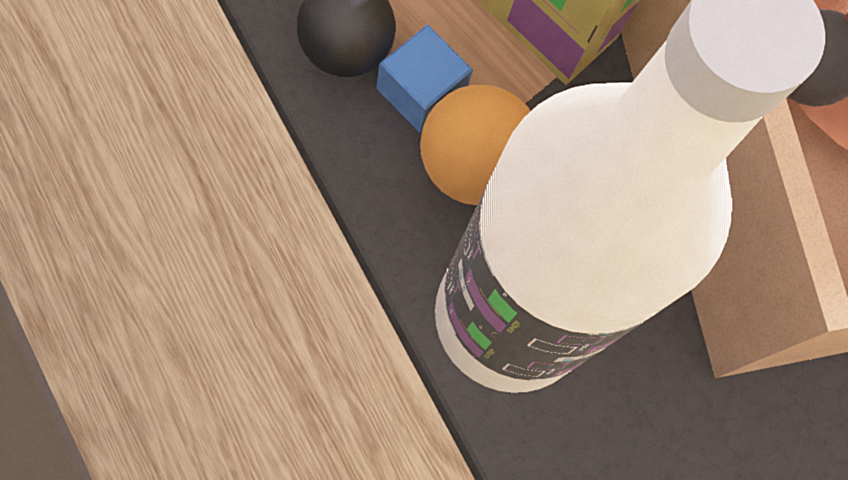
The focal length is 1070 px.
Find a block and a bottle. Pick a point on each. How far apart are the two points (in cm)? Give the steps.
Block: at (421, 75), depth: about 51.0 cm
Bottle: at (617, 195), depth: about 29.3 cm
Gap in the image plane: about 8.5 cm
Depth gap = 51.0 - 29.3 = 21.7 cm
Total distance = sqrt(gap in the image plane^2 + depth gap^2) = sqrt(8.5^2 + 21.7^2) = 23.3 cm
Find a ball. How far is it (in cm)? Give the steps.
Location: (346, 34)
Edge pixels: (298, 38), (394, 38)
Size in pixels = 394 - 298 = 96 px
True size: about 4.6 cm
Depth = focal length * true size / size in pixels = 1070 * 4.6 / 96 = 51.3 cm
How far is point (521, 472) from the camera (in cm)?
49.8
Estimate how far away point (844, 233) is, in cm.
54.0
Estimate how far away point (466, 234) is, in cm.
41.1
